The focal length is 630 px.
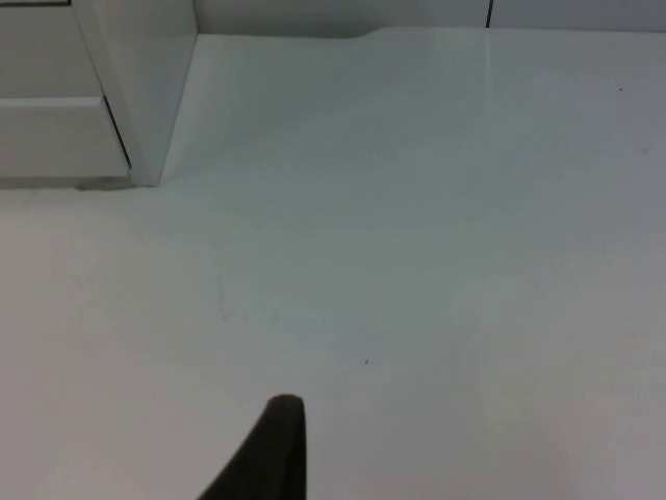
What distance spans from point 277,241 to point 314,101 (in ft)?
0.630

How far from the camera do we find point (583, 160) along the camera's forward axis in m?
0.576

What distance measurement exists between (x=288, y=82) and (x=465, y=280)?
308mm

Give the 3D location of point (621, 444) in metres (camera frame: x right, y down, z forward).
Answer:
(0.184, 0.112, 0.407)

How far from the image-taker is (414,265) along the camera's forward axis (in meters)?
0.506

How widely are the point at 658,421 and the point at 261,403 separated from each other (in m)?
0.260

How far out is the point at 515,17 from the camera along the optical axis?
708 millimetres

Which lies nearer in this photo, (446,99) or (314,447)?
(314,447)

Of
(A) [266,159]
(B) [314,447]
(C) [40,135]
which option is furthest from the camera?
(A) [266,159]

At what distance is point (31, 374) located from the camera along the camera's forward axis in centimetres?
45.4

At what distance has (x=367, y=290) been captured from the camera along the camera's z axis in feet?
1.613

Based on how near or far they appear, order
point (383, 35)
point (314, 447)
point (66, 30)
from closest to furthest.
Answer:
1. point (314, 447)
2. point (66, 30)
3. point (383, 35)

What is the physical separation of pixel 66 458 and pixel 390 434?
8.27 inches

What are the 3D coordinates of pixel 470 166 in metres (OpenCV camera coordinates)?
(0.126, -0.093, 0.577)

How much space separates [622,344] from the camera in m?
0.454

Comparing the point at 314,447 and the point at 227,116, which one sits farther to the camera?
the point at 227,116

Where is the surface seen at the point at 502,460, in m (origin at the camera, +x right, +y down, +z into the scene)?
(0.107, 0.121, 0.402)

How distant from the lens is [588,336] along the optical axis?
0.458 meters

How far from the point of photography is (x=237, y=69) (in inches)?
27.05

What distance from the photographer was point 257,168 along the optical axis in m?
0.586

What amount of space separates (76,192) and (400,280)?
0.992 ft

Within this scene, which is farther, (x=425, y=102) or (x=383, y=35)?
(x=383, y=35)

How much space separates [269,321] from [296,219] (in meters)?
0.107
